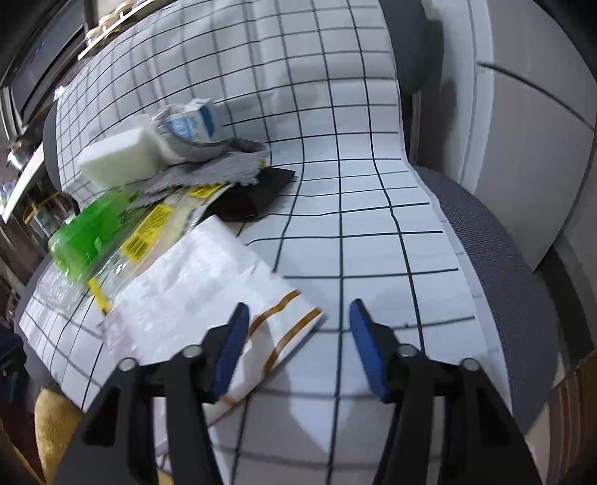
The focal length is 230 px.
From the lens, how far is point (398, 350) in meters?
0.073

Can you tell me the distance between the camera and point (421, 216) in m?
0.178

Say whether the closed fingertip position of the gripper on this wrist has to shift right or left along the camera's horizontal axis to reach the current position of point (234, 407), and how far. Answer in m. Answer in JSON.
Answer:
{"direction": "left", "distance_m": 0.035}

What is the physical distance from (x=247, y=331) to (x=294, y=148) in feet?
0.864

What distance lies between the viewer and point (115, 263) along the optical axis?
18.9 centimetres

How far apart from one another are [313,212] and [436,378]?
6.89 inches

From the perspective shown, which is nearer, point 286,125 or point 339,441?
point 339,441

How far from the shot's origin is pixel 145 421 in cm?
4.7

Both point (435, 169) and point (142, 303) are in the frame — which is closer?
point (142, 303)

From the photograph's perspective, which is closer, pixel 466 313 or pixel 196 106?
pixel 466 313

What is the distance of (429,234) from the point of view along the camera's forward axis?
16.1 centimetres

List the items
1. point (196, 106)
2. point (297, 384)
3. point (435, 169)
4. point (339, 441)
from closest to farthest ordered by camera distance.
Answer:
point (339, 441) < point (297, 384) < point (196, 106) < point (435, 169)

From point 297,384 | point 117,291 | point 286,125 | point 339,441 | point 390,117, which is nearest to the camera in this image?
point 339,441

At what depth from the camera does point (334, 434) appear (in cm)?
8.4

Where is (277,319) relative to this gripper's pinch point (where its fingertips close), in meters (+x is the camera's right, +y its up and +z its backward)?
(-0.013, -0.003, 0.000)

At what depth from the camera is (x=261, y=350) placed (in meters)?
0.121

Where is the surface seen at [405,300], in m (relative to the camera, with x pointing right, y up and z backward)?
(0.066, -0.030, -0.128)

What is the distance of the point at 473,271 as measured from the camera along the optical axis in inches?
4.99

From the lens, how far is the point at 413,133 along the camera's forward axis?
38.6 centimetres

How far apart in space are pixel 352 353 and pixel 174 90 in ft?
1.234

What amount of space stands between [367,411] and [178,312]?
130mm

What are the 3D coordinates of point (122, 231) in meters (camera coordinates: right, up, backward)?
(-0.225, 0.026, -0.231)

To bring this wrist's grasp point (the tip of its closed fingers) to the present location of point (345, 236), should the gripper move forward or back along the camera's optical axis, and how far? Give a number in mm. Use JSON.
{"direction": "forward", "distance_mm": 49}

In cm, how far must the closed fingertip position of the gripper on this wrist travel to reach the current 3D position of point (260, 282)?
3.5

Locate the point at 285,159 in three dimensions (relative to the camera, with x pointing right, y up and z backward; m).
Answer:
(-0.017, 0.130, -0.303)

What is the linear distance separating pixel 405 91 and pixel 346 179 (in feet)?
0.515

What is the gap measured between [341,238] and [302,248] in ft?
0.104
